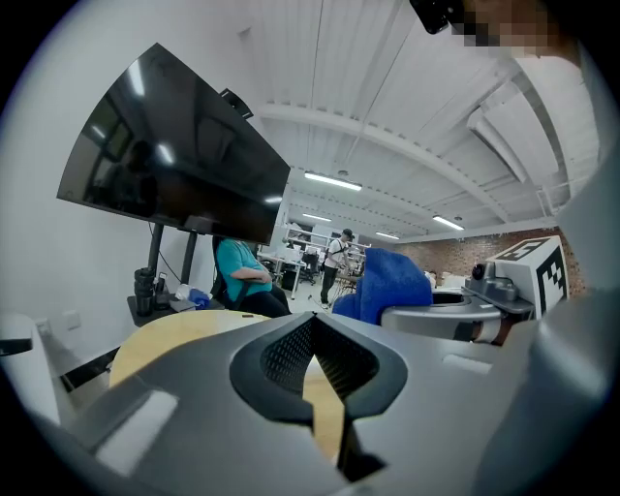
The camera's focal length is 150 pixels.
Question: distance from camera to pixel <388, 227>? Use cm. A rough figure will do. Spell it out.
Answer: four hundred seventy-three centimetres

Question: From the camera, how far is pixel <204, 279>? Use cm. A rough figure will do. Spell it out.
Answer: one hundred forty-three centimetres

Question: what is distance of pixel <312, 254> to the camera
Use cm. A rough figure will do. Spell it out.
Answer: four hundred forty centimetres

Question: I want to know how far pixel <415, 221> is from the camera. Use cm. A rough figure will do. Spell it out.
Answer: four hundred seventeen centimetres

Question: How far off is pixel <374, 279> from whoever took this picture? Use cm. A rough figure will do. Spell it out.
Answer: thirteen centimetres

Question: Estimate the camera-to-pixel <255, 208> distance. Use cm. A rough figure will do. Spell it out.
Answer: ninety-four centimetres

